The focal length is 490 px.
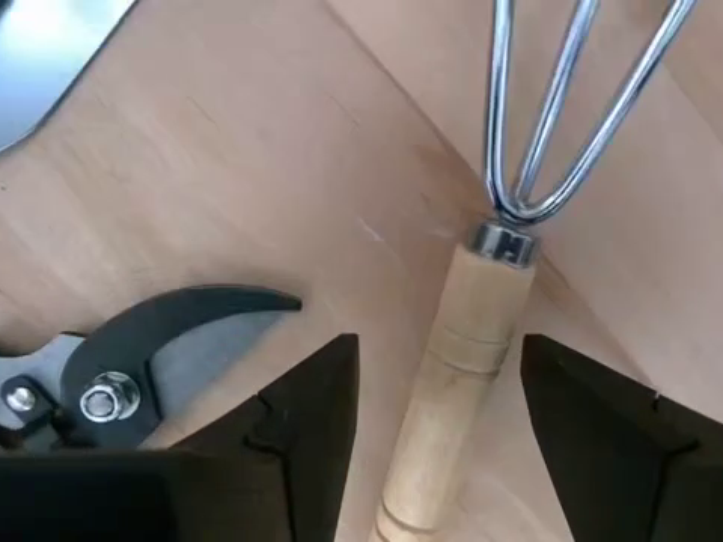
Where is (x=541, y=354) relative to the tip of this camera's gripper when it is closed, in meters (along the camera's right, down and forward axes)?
(0.015, -0.004, -0.018)

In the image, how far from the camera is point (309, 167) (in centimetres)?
11.5

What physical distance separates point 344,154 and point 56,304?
8.2 centimetres

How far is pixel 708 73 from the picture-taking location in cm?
10.1

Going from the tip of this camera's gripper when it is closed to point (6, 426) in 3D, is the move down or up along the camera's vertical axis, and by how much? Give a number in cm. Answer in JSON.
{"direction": "down", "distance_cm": 1.8}

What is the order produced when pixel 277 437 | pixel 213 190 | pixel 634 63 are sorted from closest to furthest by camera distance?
pixel 277 437, pixel 634 63, pixel 213 190

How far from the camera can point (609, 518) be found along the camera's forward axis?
6.8 centimetres

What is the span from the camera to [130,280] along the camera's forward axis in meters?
0.125

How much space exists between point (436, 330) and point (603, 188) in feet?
0.168

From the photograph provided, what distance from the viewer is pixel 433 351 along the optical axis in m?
0.103

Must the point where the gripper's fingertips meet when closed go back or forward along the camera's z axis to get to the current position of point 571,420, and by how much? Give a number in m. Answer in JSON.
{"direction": "back", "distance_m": 0.030}

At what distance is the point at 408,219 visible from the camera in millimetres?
114

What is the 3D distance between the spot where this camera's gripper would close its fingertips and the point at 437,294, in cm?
1.7

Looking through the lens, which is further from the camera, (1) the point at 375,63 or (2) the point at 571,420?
(1) the point at 375,63

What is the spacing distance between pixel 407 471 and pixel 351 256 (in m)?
0.051

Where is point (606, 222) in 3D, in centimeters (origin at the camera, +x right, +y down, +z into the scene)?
(5.7, -1.1, 11.0)

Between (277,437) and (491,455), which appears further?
(491,455)

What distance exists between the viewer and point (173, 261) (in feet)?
0.402

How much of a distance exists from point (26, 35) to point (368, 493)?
0.441 feet

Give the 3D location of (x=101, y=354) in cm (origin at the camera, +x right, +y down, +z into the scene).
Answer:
(-6.2, 2.0, 12.1)

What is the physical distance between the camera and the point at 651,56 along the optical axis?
9.5cm

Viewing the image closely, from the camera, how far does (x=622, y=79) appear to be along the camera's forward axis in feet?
0.339

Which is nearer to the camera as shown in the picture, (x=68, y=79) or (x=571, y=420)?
(x=571, y=420)

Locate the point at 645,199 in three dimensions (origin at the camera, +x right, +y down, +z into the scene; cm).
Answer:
(6.6, -1.7, 10.8)

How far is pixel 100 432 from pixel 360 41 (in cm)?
11.2

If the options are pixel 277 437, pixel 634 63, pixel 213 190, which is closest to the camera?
pixel 277 437

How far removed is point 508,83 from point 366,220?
44mm
